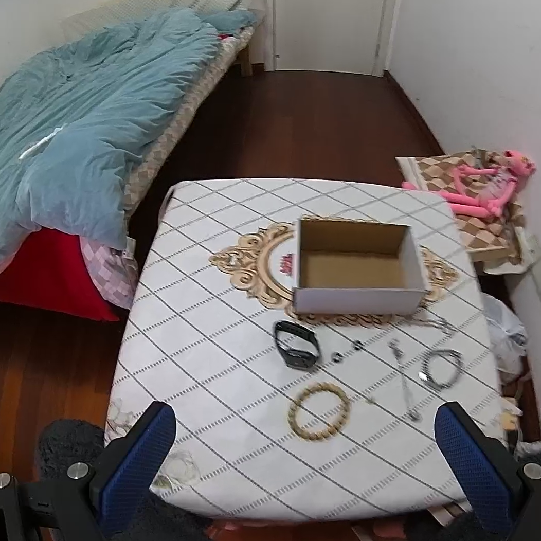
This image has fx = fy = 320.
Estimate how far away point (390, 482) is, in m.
0.343
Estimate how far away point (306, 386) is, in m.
0.400
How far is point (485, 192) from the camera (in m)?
0.847
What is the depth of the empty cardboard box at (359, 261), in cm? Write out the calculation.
Real size ≈ 14.2 cm
Edge pixels: (358, 315), (360, 220)
Apparent size = √((360 − 358)² + (315 − 220)²) = 95 px
Distance from the camera = focal length × real size ÷ apparent size = 320 × 14.2 ÷ 95 = 47.8 cm
